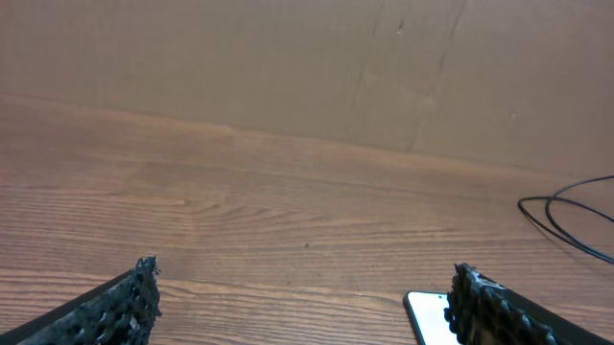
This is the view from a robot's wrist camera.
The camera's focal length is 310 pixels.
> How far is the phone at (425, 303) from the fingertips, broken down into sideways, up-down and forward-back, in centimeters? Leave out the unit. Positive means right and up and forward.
[11.8, -18.0, 15.0]
